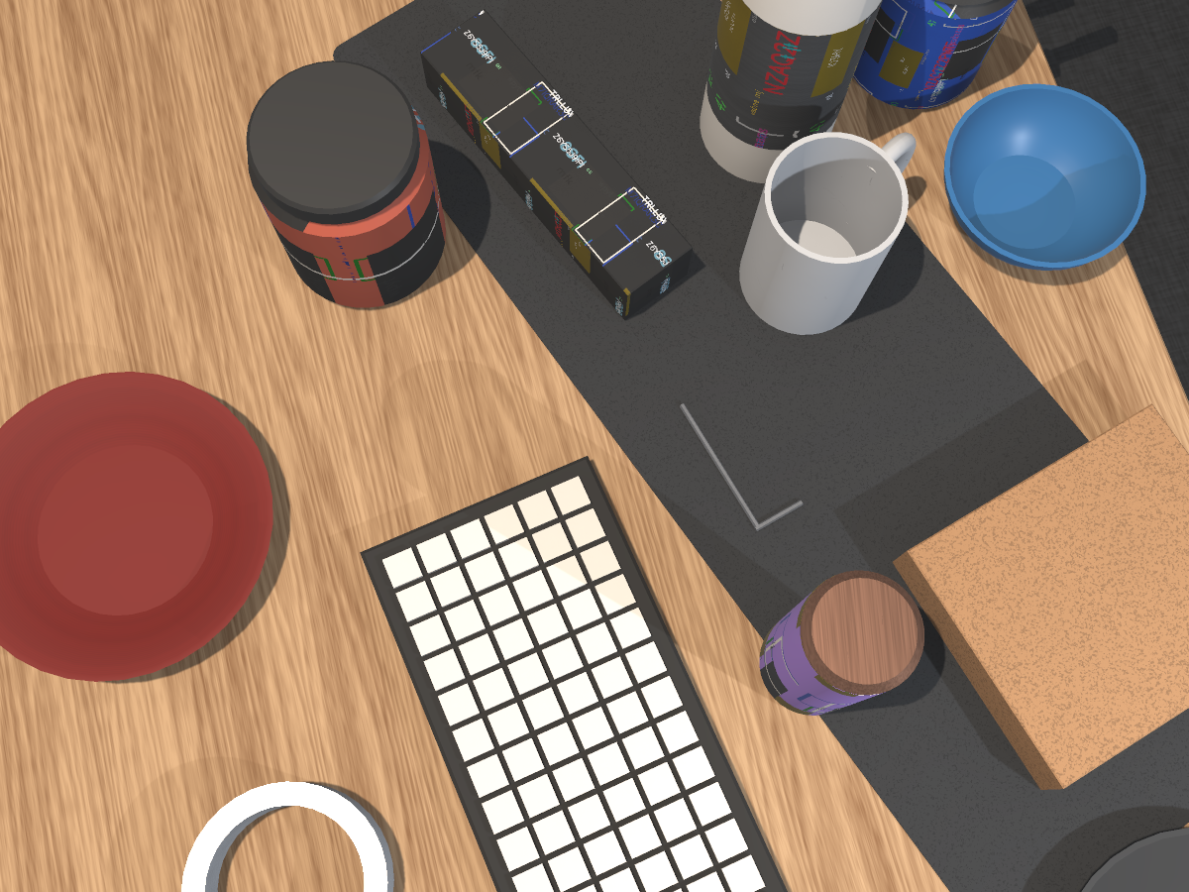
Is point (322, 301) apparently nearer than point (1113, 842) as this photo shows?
No

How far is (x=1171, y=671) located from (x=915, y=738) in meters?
0.13

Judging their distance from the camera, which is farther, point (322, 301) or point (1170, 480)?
point (322, 301)

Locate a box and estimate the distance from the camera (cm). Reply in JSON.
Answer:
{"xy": [556, 164], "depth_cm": 71.4}

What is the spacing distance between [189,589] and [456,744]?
0.16 metres

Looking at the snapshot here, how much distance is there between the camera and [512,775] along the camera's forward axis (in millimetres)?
650

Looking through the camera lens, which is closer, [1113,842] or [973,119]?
[1113,842]

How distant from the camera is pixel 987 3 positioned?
67.5cm

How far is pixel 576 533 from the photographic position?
26.88 inches

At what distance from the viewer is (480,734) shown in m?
0.66

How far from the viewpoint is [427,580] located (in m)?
0.68

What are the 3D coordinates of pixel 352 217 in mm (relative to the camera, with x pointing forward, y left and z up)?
(626, 116, 109)

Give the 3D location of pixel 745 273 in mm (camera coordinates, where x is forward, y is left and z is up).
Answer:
(720, -83, 95)

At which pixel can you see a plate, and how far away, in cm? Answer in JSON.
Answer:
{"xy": [126, 525], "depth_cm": 69.3}

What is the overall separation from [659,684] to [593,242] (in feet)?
0.77

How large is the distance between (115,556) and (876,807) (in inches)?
16.33

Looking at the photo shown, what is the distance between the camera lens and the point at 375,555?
681 mm

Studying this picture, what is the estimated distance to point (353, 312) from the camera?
731 millimetres

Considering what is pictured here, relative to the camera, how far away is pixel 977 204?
2.465 feet
